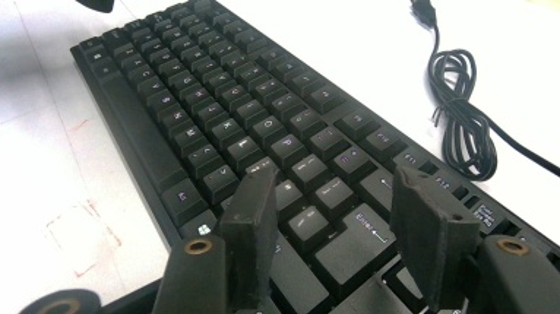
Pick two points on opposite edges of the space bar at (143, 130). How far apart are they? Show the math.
True size ≈ 1.5 cm
Endpoints: (129, 139), (153, 124)
Size in the image = √((153 − 129)² + (139 − 124)²) = 28 px
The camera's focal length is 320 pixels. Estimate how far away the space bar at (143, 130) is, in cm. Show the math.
Depth = focal length × true size ÷ size in the image = 320 × 1.5 ÷ 28 = 17.1 cm
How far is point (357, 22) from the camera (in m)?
0.284
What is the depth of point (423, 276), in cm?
8.0
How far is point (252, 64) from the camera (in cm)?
21.5
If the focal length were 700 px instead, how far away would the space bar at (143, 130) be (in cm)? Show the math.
Depth = focal length × true size ÷ size in the image = 700 × 1.5 ÷ 28 = 37.5 cm
